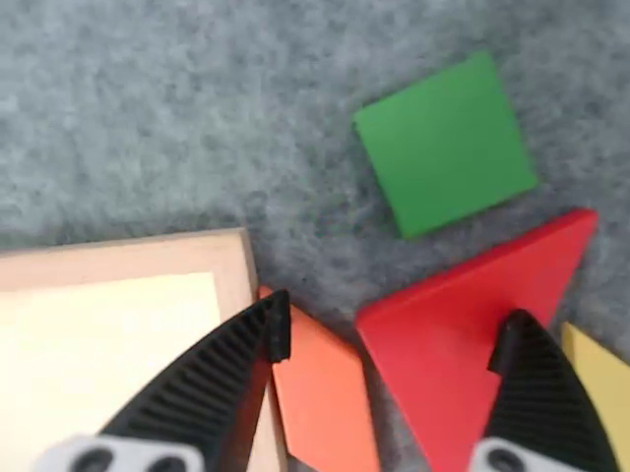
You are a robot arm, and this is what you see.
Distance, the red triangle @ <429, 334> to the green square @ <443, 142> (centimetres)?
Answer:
5.0
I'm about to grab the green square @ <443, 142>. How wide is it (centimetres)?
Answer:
3.4
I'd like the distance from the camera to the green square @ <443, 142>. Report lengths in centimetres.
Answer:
10.6
